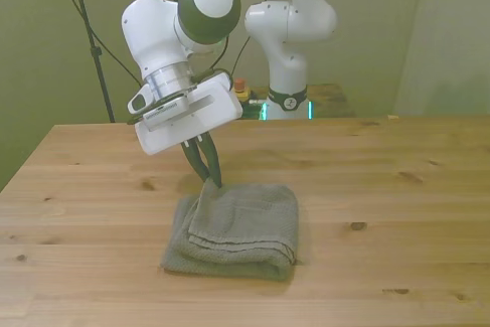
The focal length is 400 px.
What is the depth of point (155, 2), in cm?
67.0
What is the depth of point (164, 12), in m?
0.679
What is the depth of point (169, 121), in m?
0.700
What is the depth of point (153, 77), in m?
0.663
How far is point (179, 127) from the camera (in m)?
0.695
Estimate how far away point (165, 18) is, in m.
0.675
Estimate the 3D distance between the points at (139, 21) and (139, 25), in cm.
0.7
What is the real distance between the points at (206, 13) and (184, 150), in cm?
24.1
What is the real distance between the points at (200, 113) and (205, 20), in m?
0.155
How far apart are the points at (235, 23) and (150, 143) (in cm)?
26.2
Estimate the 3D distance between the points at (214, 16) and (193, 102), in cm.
15.0
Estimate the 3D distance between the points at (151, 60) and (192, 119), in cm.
11.9
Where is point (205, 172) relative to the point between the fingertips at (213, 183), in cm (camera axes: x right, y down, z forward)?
-1.5, -2.0, -0.1
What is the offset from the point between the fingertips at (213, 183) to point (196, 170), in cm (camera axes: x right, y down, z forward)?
-3.0, -2.4, -0.6
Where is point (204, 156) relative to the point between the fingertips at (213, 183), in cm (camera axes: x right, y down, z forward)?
-1.5, -4.9, -1.8
